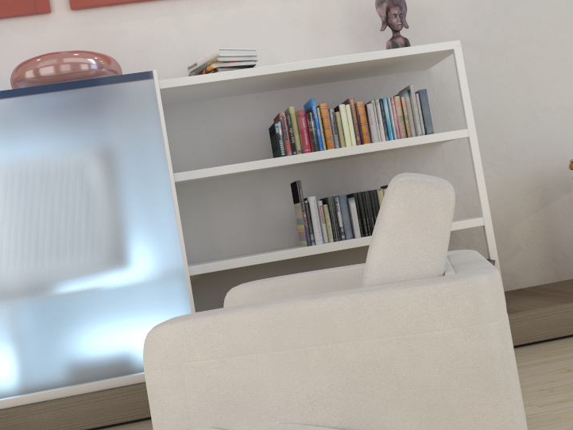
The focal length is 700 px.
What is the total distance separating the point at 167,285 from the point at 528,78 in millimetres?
2511

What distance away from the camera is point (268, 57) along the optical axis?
3.99 m

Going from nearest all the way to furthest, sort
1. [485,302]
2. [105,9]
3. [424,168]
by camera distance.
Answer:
[485,302]
[105,9]
[424,168]

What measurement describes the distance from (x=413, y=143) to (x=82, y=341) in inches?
74.4

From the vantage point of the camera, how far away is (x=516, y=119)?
4.22 m

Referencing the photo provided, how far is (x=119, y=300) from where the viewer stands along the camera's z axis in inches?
124

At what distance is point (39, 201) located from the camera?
3108mm

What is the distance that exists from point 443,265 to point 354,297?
265 mm

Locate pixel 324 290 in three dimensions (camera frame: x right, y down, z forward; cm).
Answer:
(13, 27, 251)

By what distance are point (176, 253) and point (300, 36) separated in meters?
1.57

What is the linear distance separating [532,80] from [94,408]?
306 centimetres

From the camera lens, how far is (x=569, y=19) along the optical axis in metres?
4.30

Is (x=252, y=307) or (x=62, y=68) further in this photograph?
(x=62, y=68)

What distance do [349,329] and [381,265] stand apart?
8.4 inches

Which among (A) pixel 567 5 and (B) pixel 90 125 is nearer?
(B) pixel 90 125

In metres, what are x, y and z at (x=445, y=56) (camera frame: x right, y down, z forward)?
(0.86, -0.86, 3.84)

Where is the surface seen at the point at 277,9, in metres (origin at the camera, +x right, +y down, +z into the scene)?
(-0.05, -1.17, 4.01)

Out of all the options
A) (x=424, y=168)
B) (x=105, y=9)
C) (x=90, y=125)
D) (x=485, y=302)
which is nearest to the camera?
(x=485, y=302)

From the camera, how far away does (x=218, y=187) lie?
3.92 metres

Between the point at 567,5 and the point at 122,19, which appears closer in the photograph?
the point at 122,19

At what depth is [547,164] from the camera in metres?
4.24

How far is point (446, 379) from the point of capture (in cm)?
168

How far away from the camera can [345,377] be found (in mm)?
1712
